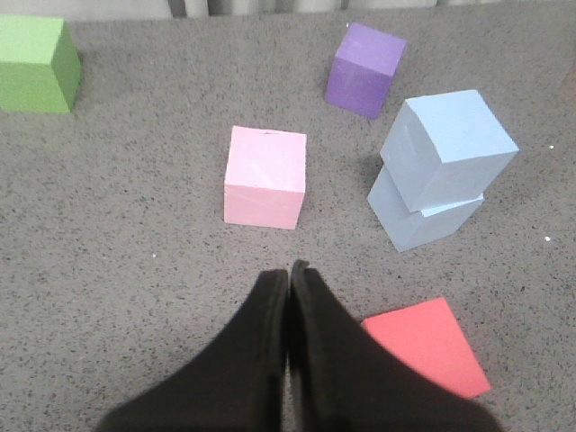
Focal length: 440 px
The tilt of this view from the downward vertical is 32°.
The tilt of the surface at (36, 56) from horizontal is 3°.
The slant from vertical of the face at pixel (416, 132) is 4°.
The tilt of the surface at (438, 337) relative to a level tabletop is 0°.
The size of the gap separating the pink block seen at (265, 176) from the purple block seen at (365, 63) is 10.8 centimeters.
